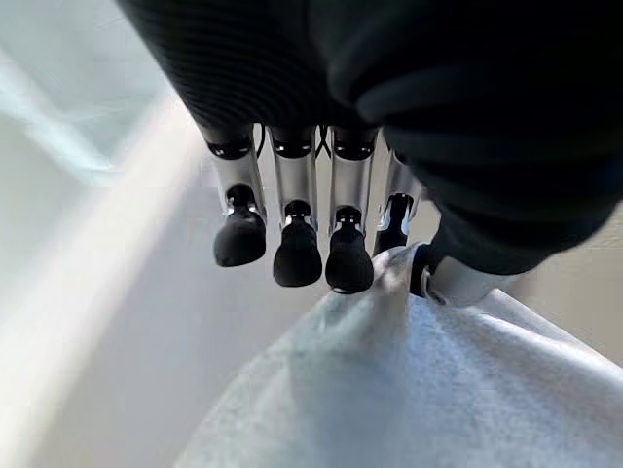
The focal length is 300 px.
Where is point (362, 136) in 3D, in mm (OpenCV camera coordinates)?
(16, -43, 114)

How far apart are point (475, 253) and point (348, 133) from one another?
61 millimetres

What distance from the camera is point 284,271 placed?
4.89 inches

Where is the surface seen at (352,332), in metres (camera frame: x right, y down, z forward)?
(0.014, 0.034, 0.125)

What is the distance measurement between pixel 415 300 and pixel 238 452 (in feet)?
0.304

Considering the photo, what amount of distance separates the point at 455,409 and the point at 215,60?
0.126 meters

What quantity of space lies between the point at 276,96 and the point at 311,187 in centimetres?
6.3

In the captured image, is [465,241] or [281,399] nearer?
[465,241]

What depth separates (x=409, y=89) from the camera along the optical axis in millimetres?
53

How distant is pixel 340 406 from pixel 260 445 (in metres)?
0.032

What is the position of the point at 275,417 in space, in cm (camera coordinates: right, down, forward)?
(-1.6, 6.2, 11.4)

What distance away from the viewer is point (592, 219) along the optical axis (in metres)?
0.062

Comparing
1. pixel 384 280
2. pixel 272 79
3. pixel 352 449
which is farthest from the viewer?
pixel 384 280

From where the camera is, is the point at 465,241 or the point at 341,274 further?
the point at 341,274

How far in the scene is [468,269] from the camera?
0.098m

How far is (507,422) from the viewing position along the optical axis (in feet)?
0.337

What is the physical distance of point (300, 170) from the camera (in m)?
0.130

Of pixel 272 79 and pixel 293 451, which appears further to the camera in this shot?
pixel 293 451

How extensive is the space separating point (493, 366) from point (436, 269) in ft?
0.145

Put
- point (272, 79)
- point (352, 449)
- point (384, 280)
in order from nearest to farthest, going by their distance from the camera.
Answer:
point (272, 79) < point (352, 449) < point (384, 280)

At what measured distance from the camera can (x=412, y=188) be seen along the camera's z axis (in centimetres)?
15.1

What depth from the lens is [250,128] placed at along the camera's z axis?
10.6 cm

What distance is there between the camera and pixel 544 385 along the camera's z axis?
0.358 ft
